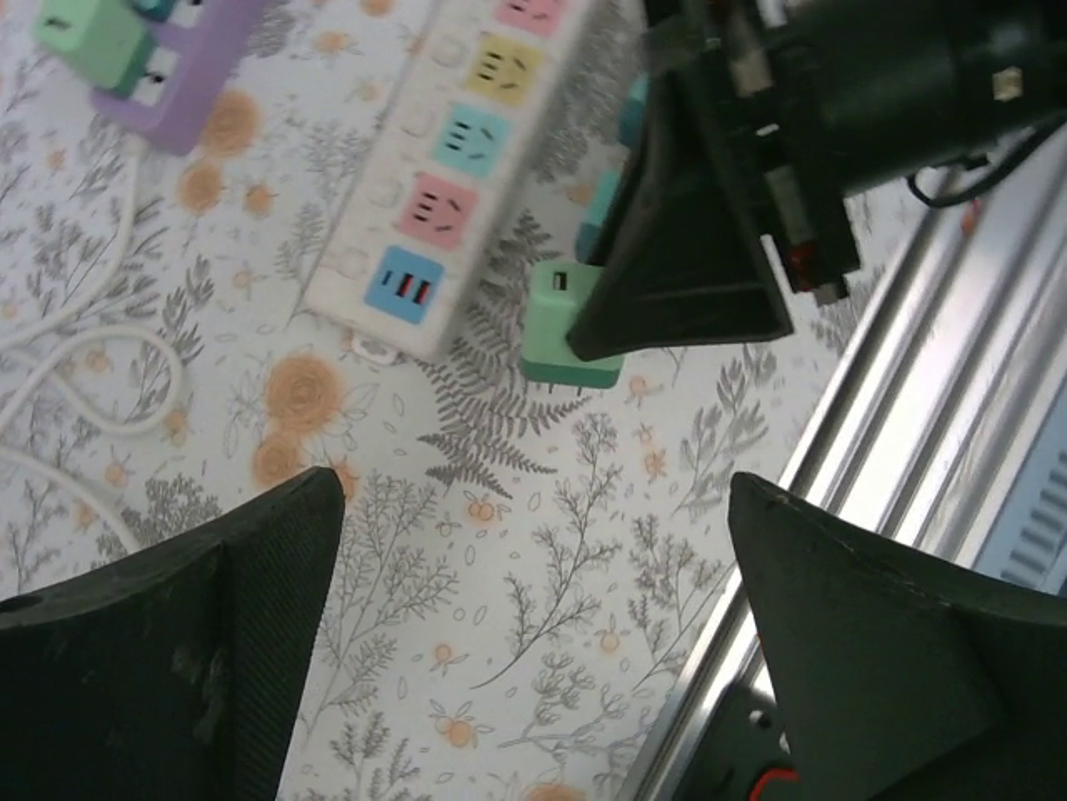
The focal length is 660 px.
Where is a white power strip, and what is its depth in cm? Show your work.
Pixel: (417, 229)
Edges: (380, 133), (515, 192)
Size in the image = sqrt((515 - 380)^2 + (192 - 133)^2) = 147 px
Physical size: about 7.9 cm
Distance = focal length * physical size / size in the image = 660 * 7.9 / 147 = 35.5 cm
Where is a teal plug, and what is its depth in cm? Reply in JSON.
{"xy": [102, 37], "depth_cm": 33.1}
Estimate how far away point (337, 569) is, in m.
0.360
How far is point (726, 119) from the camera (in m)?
0.163
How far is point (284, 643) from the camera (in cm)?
11.5
